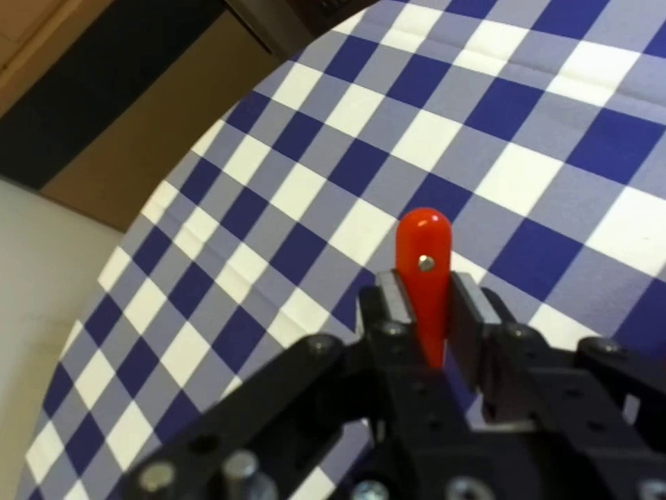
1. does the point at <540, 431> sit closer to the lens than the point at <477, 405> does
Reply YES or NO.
YES
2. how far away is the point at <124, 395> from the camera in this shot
48.4 centimeters
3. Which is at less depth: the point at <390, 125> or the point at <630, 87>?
the point at <630, 87>
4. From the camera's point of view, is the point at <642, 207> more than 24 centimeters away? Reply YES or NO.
YES
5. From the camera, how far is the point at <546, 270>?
32.3 centimeters
